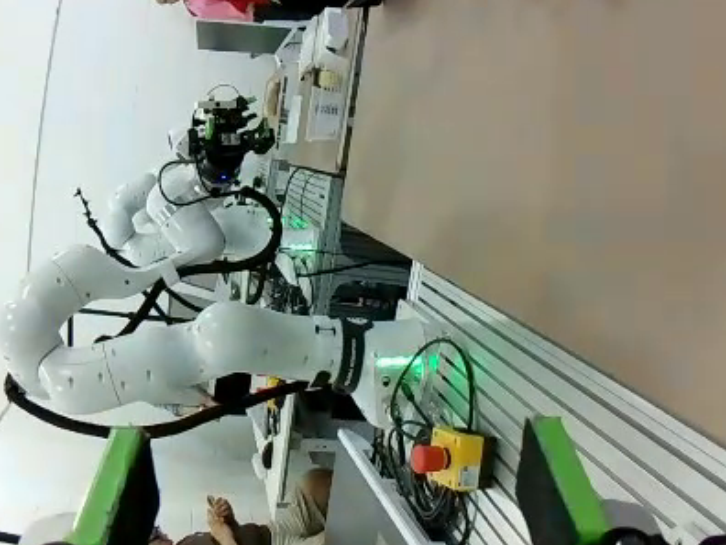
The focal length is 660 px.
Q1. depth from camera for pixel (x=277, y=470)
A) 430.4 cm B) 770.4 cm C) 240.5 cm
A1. C) 240.5 cm

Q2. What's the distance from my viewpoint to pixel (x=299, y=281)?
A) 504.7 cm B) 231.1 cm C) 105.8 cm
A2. B) 231.1 cm

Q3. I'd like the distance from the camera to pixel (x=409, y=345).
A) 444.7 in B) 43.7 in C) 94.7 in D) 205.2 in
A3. B) 43.7 in

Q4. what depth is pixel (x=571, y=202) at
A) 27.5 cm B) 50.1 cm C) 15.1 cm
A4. B) 50.1 cm

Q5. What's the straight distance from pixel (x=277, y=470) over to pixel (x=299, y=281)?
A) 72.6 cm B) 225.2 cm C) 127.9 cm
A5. A) 72.6 cm

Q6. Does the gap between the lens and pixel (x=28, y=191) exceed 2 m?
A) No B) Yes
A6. B) Yes

